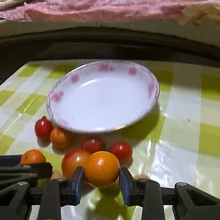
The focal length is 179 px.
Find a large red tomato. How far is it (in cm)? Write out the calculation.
Location: (75, 161)
Edge pixels: (61, 171), (86, 150)
Size in the image = sqrt((86 - 61)^2 + (171 - 150)^2) = 33 px
True size ≈ 3.9 cm
Depth = focal length * true size / size in the image = 179 * 3.9 / 33 = 21.2 cm
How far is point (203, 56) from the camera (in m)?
0.281
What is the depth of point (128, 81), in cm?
32.1
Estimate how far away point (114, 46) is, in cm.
35.7
